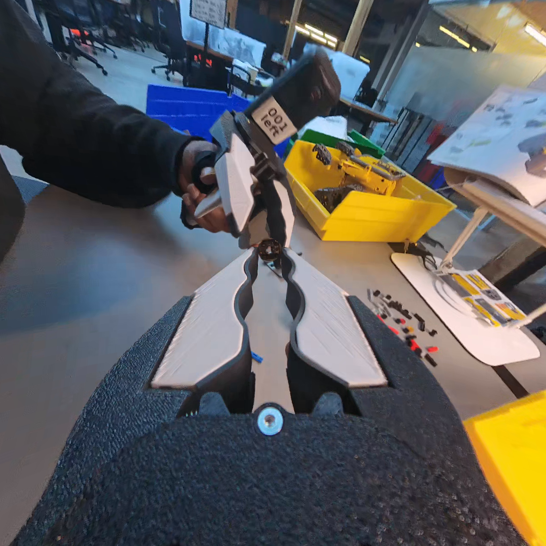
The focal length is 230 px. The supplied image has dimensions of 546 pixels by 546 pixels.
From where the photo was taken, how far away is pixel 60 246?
24.8 cm

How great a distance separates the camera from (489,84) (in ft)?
11.216

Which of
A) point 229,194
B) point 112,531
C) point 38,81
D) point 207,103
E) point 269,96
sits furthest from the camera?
point 207,103

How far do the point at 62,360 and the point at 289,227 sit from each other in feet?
0.670

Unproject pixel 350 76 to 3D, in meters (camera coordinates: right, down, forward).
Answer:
(1.149, -2.897, 3.384)

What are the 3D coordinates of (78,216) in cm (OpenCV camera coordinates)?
(-24.3, -7.0, 28.6)

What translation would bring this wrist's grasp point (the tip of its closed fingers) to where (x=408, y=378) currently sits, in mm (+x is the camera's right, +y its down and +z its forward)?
(38, 44, -88)

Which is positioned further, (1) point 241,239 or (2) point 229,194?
(1) point 241,239

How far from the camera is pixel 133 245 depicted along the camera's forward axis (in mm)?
279

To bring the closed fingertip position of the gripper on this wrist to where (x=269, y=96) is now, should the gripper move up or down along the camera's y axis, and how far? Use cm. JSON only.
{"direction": "up", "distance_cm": 14.8}

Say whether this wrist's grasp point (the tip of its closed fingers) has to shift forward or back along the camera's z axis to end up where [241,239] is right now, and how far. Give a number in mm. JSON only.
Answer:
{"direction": "forward", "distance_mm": 70}

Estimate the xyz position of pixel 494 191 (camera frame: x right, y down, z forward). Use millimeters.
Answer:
(299, -110, 310)

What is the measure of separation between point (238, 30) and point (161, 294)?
6.925 m

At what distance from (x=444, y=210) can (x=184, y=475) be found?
22.39 inches

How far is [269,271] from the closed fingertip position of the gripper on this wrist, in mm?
165

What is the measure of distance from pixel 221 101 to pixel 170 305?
618 millimetres

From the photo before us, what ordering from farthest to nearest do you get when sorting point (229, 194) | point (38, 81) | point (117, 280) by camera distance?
point (38, 81) → point (117, 280) → point (229, 194)

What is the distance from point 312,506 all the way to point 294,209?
0.672 ft

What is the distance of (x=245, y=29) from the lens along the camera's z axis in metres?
4.917

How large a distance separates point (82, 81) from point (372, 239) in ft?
1.658

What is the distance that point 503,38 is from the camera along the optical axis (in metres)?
3.395

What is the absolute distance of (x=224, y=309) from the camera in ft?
0.288

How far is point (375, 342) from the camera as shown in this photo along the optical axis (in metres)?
0.075

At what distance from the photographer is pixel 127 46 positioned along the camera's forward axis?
482.4 cm

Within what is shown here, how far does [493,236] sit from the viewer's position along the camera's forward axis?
3099mm

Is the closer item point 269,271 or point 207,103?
point 269,271

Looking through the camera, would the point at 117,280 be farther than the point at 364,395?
Yes
